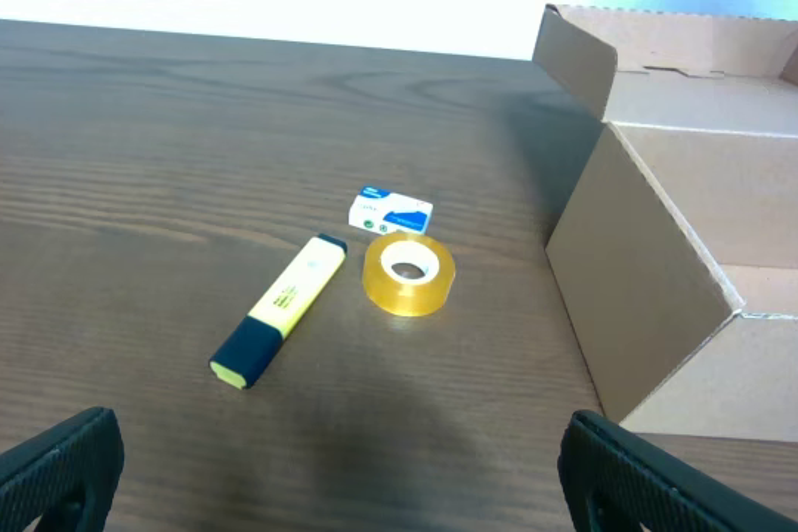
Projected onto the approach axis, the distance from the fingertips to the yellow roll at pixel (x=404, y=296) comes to 17.4 centimetres.
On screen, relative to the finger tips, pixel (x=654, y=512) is lower.
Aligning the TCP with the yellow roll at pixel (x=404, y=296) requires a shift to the right.
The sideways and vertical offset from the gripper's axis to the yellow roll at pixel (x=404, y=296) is 3.9 centimetres to the right and 6.7 centimetres down.
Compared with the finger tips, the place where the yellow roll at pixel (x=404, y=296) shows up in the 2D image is higher.
